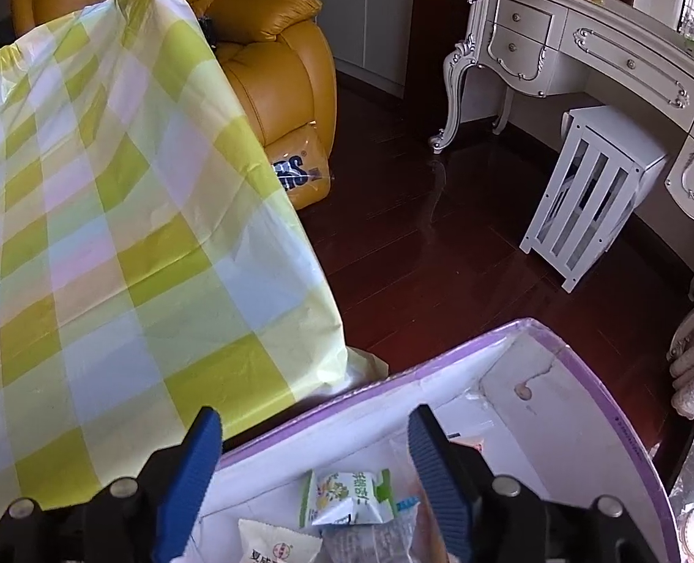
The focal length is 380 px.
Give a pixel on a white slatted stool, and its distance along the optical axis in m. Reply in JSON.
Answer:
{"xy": [587, 187], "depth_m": 0.830}

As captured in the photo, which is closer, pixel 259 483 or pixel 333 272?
pixel 259 483

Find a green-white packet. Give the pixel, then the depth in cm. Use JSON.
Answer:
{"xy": [349, 496], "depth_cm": 23.0}

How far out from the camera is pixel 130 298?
206 millimetres

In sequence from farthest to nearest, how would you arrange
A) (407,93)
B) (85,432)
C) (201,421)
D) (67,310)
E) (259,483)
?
(407,93) → (259,483) → (67,310) → (85,432) → (201,421)

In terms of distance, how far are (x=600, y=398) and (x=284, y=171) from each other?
0.89 m

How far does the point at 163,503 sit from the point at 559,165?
1065 mm

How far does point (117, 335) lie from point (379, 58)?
194.8cm

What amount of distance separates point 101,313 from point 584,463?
0.36 metres

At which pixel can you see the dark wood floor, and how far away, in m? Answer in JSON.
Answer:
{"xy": [440, 260], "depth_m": 1.071}

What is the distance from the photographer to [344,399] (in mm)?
200

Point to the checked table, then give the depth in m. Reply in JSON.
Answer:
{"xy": [60, 236], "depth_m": 0.240}

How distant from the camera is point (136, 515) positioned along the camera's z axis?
58 millimetres

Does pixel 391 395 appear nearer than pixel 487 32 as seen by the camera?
Yes

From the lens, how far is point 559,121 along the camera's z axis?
4.361 ft

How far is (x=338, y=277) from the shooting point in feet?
3.30

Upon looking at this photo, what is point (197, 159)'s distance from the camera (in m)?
0.22

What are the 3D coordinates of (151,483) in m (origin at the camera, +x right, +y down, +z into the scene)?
(-0.045, 0.046, 0.069)

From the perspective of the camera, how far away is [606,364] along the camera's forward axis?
2.867 ft

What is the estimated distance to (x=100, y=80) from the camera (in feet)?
0.98

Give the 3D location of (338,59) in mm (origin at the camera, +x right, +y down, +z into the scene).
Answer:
(-23, -1309, 1940)

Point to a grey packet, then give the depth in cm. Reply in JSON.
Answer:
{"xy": [373, 560], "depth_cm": 20.0}

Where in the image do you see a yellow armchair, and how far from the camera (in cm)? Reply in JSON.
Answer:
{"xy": [257, 40], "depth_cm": 88.7}
